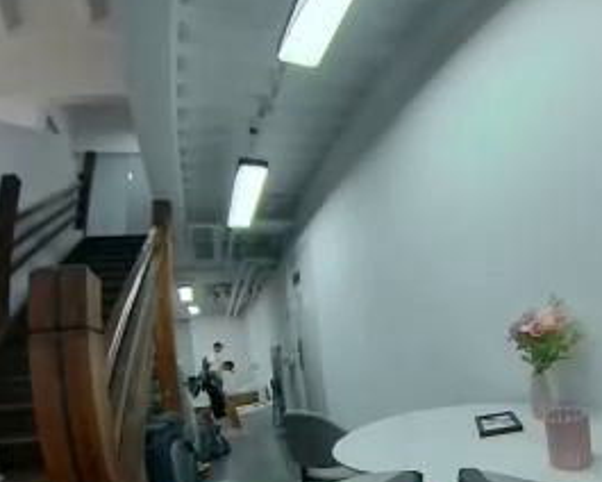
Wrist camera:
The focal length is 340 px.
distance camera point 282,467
roughly 299.0 centimeters
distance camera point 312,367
roughly 342.6 centimeters
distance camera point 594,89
roughly 71.3 centimeters
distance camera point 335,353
roughly 274.5 centimeters
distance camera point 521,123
roughly 98.4 centimeters
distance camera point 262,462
roughly 322.7 centimeters
